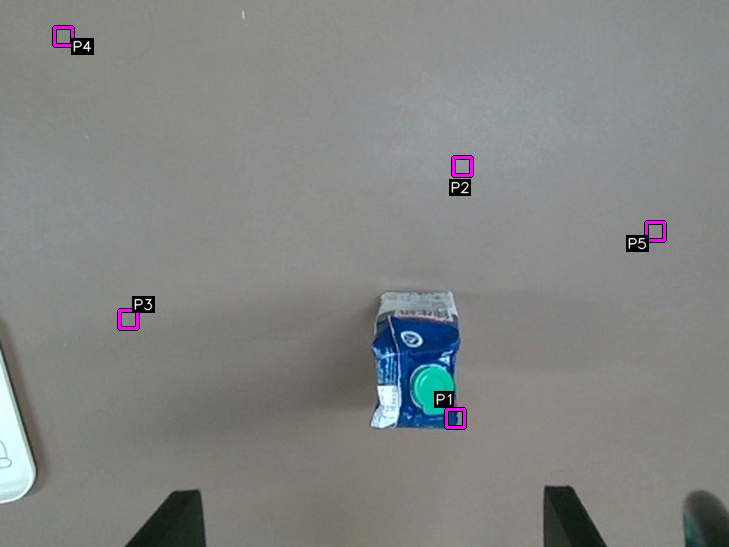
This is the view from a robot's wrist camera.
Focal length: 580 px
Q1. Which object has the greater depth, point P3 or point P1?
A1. point P3

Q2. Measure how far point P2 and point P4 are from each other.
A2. 16.7 in

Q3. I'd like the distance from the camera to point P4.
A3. 24.0 in

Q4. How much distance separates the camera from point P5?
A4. 23.0 in

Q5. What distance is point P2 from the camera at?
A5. 23.3 in

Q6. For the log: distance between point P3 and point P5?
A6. 22.4 in

